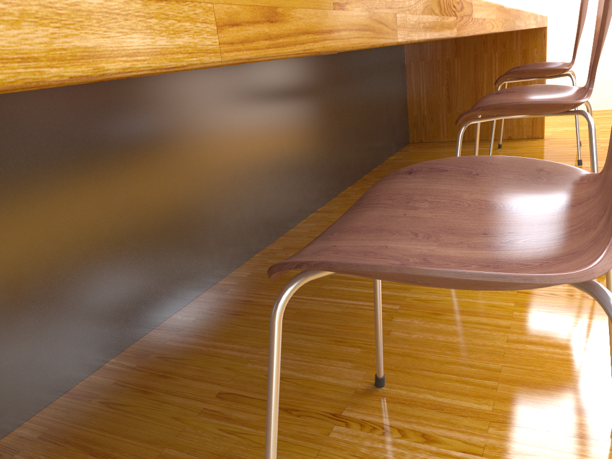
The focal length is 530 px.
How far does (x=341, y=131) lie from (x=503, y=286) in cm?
187

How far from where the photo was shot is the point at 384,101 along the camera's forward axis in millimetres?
2679

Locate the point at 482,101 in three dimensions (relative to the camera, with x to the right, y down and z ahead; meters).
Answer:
(0.51, -0.37, 1.53)

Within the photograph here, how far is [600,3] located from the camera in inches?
53.1

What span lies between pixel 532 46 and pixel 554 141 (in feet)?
1.62

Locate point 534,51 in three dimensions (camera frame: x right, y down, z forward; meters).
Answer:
(1.16, -0.91, 2.69)

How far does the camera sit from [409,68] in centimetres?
299

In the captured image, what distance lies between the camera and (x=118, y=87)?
1.11 meters

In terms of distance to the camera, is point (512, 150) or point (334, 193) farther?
point (512, 150)

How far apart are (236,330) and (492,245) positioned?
2.55 ft

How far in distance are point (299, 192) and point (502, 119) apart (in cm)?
132

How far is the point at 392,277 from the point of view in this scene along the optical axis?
404mm

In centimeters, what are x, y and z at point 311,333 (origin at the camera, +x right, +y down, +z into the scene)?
(1, 22, 112)

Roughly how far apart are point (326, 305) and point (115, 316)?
0.47m

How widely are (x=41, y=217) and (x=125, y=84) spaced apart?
0.34 metres

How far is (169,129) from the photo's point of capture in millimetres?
1250

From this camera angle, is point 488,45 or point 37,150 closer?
point 37,150

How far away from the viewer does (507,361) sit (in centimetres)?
95

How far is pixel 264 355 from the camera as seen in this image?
41.8 inches

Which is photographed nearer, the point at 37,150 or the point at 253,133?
the point at 37,150

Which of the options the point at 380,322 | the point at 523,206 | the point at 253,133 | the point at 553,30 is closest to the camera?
the point at 523,206

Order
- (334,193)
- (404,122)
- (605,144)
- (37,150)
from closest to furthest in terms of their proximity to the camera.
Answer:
(37,150), (334,193), (605,144), (404,122)

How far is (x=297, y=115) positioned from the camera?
6.02 feet
